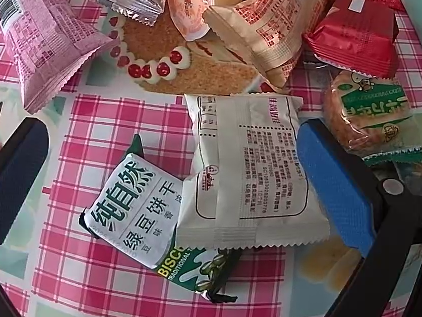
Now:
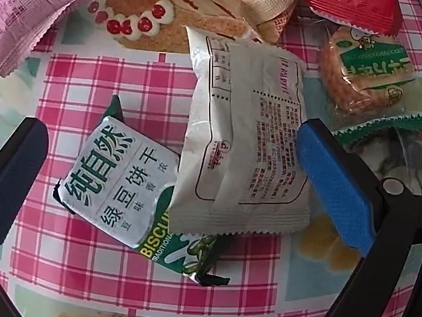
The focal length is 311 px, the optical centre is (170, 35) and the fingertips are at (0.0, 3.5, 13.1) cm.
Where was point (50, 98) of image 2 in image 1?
[75, 135]
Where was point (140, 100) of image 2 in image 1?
[159, 138]
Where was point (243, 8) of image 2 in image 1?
[253, 56]
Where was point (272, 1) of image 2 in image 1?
[280, 50]
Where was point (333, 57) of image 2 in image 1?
[334, 99]
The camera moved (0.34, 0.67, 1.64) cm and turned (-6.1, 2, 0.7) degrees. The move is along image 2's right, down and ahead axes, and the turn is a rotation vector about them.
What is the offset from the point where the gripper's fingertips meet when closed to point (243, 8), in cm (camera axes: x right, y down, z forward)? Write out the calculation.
In image 1: (253, 56)
Lens distortion: too large to triangulate
Depth by eye ≈ 14.6 cm
Right of the camera = (x - centre x) · depth / focal length = (243 - 170) · 14.6 / 311 = 3.4 cm
Down from the camera = (y - centre y) · depth / focal length = (8 - 35) · 14.6 / 311 = -1.3 cm
From the fingertips = (right, down, depth) - fingertips = (3.4, -1.3, 14.6) - (0.0, 3.5, 13.1) = (3.4, -4.8, 1.5) cm
Is that point where the fingertips would close? no
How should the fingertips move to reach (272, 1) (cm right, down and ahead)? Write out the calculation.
In image 1: (280, 50)
Lens distortion: too large to triangulate
Depth by eye ≈ 14.0 cm
Right of the camera ≈ 4.8 cm
Down from the camera ≈ -1.6 cm
From the fingertips = (right, down, depth) - fingertips = (4.8, -1.6, 14.0) - (0.0, 3.5, 13.1) = (4.8, -5.1, 0.9) cm
Is that point where the fingertips would close? no
